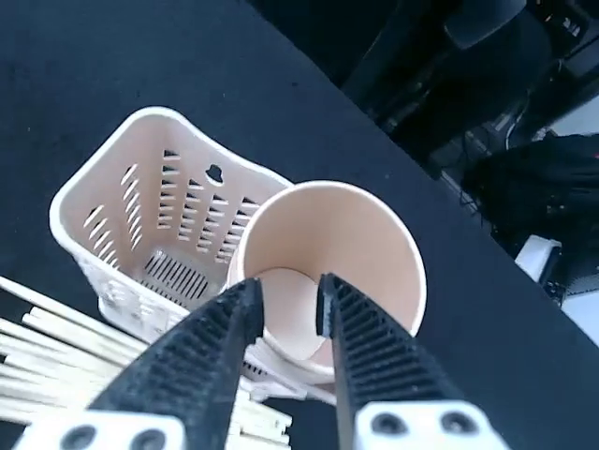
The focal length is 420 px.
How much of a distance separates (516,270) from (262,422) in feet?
0.944

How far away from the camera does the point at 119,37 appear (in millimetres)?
376

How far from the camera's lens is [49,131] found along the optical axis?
329 mm

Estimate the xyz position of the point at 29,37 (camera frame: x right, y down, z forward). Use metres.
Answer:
(-0.218, -0.149, 0.350)

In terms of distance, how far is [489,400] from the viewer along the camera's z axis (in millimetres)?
368

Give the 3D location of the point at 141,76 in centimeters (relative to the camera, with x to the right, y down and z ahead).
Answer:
(-13.2, -12.3, 37.0)

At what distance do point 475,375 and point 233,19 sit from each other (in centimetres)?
40.2

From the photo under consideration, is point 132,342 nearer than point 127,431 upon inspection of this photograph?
No

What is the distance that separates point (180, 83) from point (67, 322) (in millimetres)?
217

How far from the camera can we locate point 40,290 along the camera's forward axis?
0.956 ft

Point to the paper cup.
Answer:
(346,244)

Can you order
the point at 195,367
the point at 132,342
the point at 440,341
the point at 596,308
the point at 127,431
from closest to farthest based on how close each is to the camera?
the point at 127,431, the point at 195,367, the point at 132,342, the point at 440,341, the point at 596,308

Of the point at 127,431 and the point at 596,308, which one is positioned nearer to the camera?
the point at 127,431

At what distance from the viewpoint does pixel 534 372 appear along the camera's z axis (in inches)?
15.39

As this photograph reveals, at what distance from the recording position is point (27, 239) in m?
0.299

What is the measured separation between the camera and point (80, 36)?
36.5 centimetres

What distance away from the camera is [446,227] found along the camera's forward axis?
415 mm

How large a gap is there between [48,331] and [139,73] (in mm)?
220
